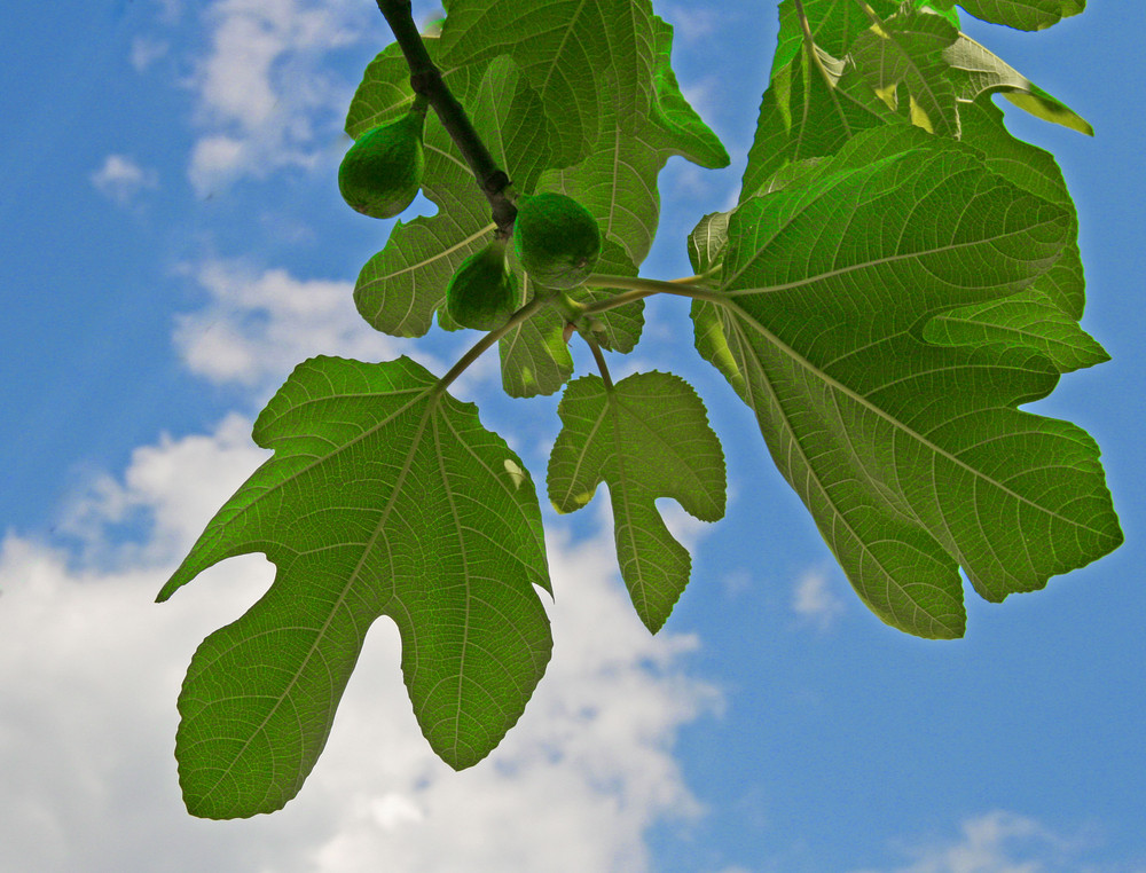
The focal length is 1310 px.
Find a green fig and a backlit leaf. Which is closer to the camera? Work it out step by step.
Green fig: at (385, 167), depth ~ 44.9 cm
Backlit leaf: at (355, 564), depth ~ 56.4 cm
Compare the depths: 44.9 < 56.4
Closer to the camera: green fig
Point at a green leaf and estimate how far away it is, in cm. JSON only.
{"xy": [901, 392], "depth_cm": 50.3}
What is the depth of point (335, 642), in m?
0.56
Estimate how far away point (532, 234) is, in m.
0.44
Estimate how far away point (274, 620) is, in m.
0.56
